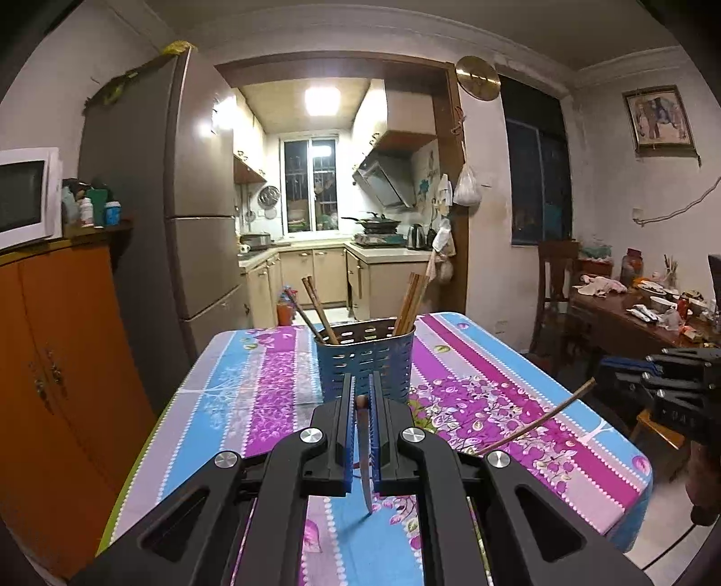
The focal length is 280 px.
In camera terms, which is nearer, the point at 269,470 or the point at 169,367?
the point at 269,470

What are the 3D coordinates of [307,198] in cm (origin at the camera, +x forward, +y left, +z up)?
(361.1, 72.1, 128.8)

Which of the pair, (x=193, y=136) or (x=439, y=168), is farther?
(x=439, y=168)

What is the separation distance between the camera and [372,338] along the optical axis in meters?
0.457

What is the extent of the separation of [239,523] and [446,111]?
1983 mm

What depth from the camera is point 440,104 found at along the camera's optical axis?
4.990 feet

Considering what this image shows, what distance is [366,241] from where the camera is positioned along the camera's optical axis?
2.396 meters

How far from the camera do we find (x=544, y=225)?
179.0 cm

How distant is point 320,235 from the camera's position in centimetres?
363.2

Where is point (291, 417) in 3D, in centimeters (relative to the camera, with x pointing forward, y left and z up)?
(41.8, 11.5, -20.5)

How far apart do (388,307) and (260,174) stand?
7.064 ft

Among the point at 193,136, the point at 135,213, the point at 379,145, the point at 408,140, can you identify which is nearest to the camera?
the point at 135,213

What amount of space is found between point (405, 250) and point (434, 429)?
5.983 feet

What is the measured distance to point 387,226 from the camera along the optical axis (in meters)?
2.417

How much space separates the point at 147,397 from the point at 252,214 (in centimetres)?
299.2

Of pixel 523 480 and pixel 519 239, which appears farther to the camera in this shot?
pixel 519 239

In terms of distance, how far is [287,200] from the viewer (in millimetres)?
3555

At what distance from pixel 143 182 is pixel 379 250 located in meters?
1.739

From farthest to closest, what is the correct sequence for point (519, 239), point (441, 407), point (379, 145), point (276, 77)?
point (379, 145), point (519, 239), point (276, 77), point (441, 407)

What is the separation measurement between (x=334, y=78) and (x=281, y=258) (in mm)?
2063

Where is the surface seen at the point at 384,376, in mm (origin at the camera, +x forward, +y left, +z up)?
(398, -35, -123)

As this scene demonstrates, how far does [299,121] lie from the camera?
285.1 centimetres

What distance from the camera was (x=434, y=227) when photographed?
1957 mm
